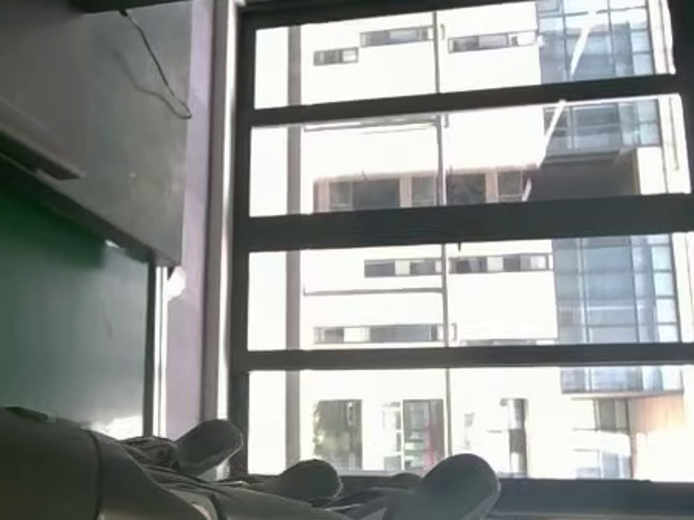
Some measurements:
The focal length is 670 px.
Input: What's the range from the camera to the surface at (x=546, y=116)?
A. 290 centimetres
B. 37 centimetres
C. 74 centimetres
D. 146 centimetres
Output: A
Input: What's the range from the camera to the surface at (x=541, y=441)?
A. 422 centimetres
B. 684 centimetres
C. 260 centimetres
Output: C
Input: What's the range from the camera to the surface at (x=315, y=174)?
A. 681 centimetres
B. 455 centimetres
C. 305 centimetres
Output: C
